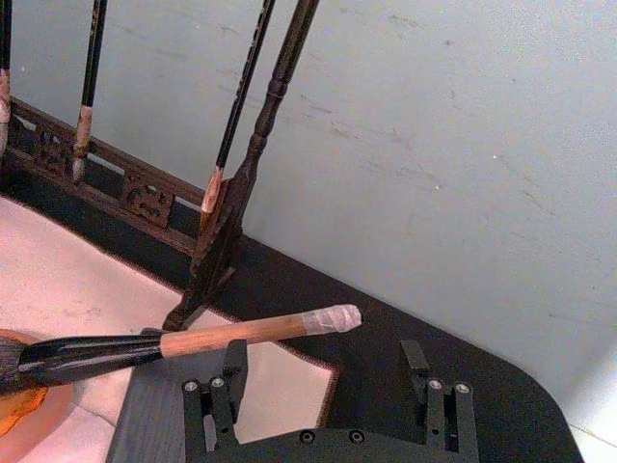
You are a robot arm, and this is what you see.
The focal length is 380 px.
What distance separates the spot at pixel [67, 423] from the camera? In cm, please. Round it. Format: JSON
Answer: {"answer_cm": 22}
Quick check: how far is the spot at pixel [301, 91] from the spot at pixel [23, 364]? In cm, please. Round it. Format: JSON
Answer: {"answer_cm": 34}
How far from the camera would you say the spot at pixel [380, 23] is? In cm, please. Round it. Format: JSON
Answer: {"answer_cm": 37}
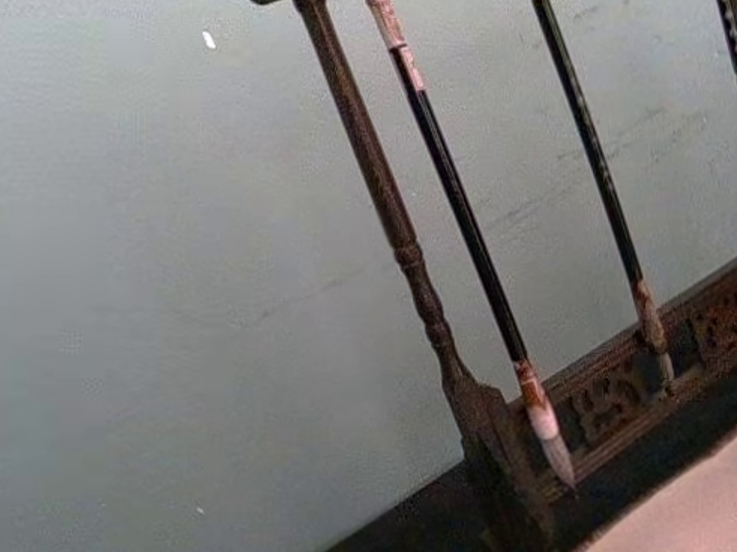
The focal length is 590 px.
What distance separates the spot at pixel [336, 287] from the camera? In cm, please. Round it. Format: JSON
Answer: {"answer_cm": 42}
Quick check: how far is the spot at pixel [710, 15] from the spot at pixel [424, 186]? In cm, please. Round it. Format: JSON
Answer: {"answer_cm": 28}
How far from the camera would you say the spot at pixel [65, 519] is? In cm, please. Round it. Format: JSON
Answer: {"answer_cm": 39}
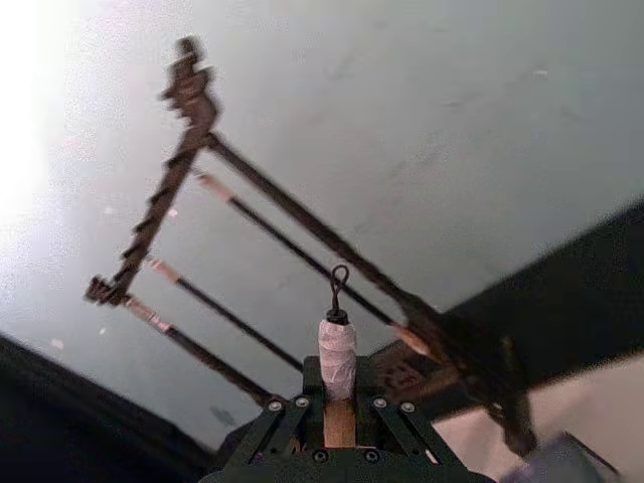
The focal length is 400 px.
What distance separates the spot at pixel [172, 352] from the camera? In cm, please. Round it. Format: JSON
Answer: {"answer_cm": 79}
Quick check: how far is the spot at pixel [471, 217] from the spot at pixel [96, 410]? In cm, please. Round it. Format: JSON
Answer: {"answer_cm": 98}
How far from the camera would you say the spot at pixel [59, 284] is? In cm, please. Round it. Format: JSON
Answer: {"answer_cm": 75}
